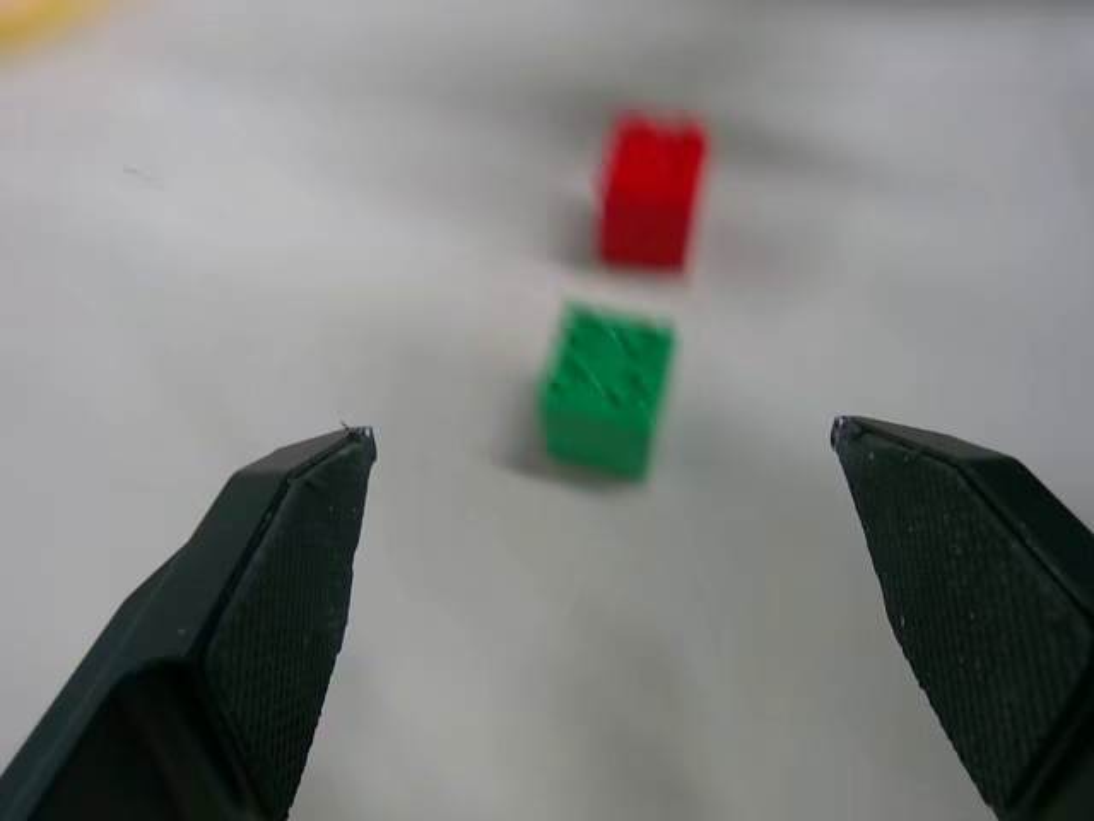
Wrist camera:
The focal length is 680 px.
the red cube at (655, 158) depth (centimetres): 20.9
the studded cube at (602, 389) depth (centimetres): 16.8
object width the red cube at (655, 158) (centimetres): 2.8
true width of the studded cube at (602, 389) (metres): 0.030
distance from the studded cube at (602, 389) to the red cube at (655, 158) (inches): 3.4
